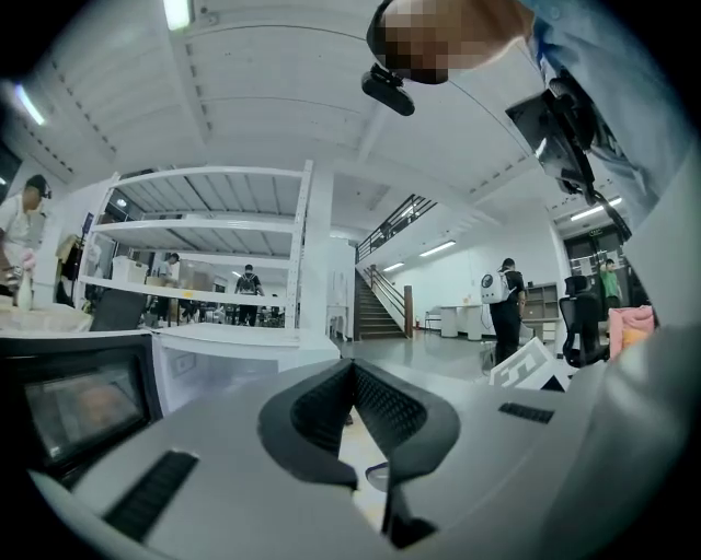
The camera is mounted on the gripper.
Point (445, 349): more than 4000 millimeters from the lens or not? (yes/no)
no
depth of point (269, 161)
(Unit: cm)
158.8 centimeters
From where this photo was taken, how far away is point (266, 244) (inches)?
45.5 inches
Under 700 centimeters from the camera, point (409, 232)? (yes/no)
yes
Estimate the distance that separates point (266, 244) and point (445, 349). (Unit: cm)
297.6 centimeters
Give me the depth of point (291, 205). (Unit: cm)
133.5 centimeters
